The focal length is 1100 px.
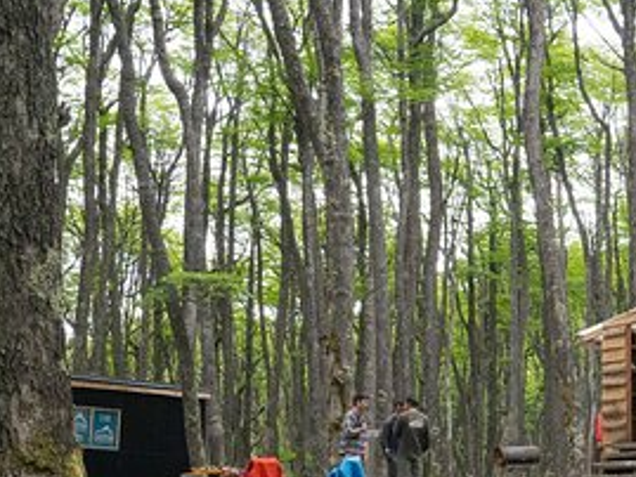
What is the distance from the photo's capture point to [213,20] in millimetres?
21170

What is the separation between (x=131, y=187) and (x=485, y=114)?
36.2 ft

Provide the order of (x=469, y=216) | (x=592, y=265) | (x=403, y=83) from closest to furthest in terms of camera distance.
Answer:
1. (x=403, y=83)
2. (x=592, y=265)
3. (x=469, y=216)

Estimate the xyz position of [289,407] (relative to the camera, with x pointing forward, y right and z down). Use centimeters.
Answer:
(3465, -86, 530)

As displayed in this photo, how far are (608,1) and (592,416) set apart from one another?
37.2ft

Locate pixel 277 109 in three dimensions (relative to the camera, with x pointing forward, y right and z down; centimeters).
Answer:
(2495, -79, -276)

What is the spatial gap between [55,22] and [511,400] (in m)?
19.2

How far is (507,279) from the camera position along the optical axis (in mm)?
33179

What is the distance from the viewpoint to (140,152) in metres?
16.0

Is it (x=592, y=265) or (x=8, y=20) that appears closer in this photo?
(x=8, y=20)

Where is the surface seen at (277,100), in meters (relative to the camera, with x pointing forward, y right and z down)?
(24.60, -0.78, -2.92)

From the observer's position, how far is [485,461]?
35474mm

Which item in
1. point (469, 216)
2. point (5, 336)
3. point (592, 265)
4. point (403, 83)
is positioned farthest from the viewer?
point (469, 216)

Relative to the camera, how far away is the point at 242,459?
33.4 metres

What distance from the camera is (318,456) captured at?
22.7 meters

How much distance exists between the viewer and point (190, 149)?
18.6 meters

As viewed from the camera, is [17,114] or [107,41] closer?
[17,114]

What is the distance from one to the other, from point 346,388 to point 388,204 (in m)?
20.1

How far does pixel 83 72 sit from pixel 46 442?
19.2 metres

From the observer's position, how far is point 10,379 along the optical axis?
6114 millimetres

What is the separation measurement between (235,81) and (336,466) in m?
14.3

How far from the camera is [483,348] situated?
1418 inches
